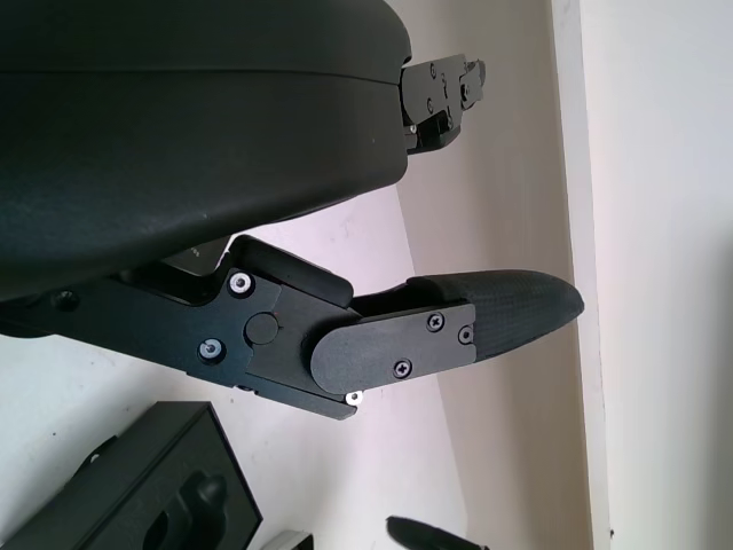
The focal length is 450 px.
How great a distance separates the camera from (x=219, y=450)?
0.227 metres

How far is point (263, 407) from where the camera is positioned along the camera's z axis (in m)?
0.322

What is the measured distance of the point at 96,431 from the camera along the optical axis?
0.203 metres

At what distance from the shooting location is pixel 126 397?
0.720 feet

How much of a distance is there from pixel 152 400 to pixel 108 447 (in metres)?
0.032

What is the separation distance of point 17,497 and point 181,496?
0.060 meters

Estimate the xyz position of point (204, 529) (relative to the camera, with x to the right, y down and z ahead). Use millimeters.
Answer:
(-77, 124, 214)

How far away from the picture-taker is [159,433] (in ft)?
0.675

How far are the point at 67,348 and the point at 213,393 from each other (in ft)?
0.324

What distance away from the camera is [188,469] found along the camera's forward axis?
20.6 cm

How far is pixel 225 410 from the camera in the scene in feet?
0.936

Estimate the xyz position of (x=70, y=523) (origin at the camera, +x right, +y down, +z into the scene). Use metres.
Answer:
(-0.110, 0.094, 0.165)

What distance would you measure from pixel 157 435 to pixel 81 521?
4.5 centimetres

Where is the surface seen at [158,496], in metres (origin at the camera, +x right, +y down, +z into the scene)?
(-0.087, 0.095, 0.188)

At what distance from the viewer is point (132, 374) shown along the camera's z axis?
22.5 cm

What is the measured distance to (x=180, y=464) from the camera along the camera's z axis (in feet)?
0.659

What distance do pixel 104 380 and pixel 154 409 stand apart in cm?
3.0
